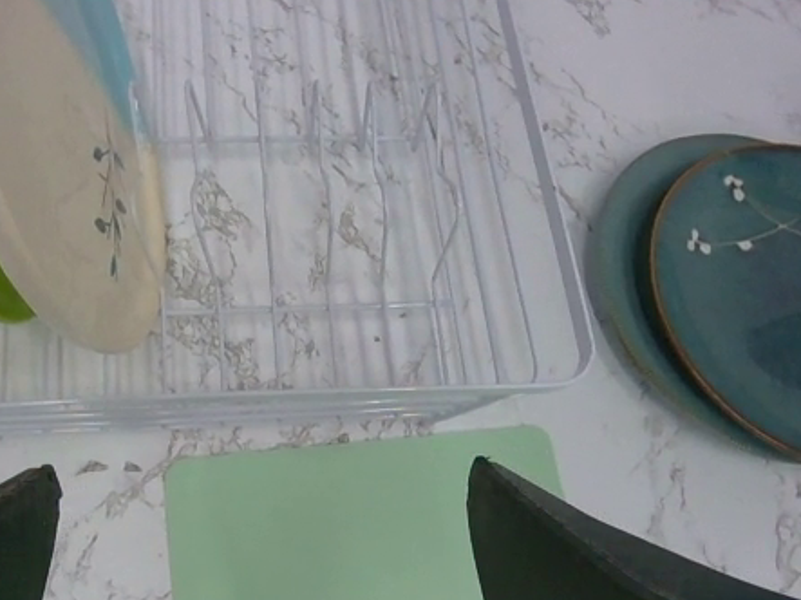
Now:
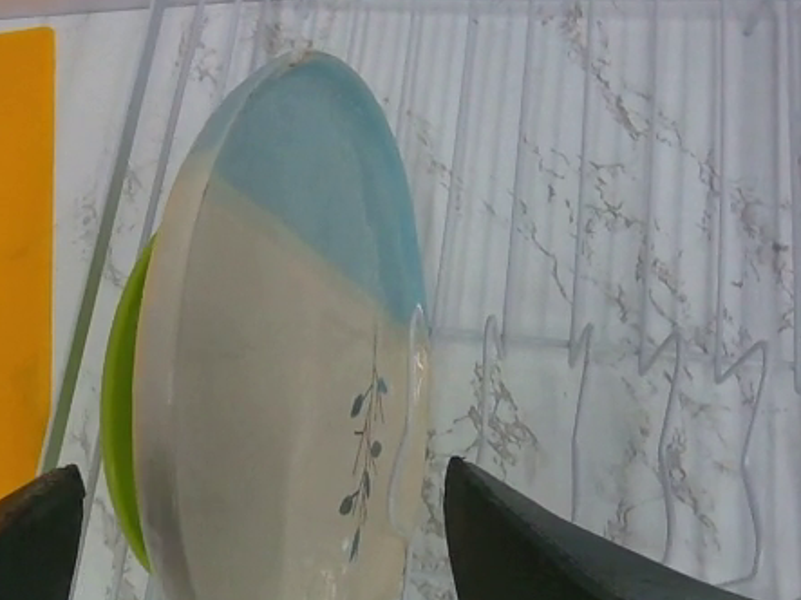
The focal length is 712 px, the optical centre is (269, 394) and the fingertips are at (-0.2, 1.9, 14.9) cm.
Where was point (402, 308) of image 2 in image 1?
[124, 108]
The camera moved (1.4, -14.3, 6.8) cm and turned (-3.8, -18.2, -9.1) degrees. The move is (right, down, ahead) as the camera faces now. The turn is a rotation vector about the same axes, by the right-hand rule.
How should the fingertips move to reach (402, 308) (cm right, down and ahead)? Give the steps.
Match in image 1: (124, 108)
Lens distortion: small
Without the rotation = (124, 108) rotated by (3.8, 18.2, 9.1) degrees = (403, 51)
Parallax in y = 51 - 308 = -257 px
Pixels from centre = 51 - 394 = -343 px
Depth = (focal length × move down - pixels from centre × move ahead) / parallax = (712 × (-14.3) - (-343) × 6.8) / (-257) = (-10181.6 - (-2332.4)) / (-257) = -7849.2 / (-257) = 30.5 cm
Right of the camera = (x - centre x) × depth / focal length = (402 - 269) × 30.5 / 712 = 5.7 cm
Down from the camera = (y - centre y) × depth / focal length = (308 - 394) × 30.5 / 712 = -3.7 cm
From the fingertips = (right, down, depth) - fingertips = (5.7, -3.7, 30.5) - (-0.2, 1.9, 14.9) = (5.9, -5.6, 15.6) cm
Would closing now pinch that exact spot? no
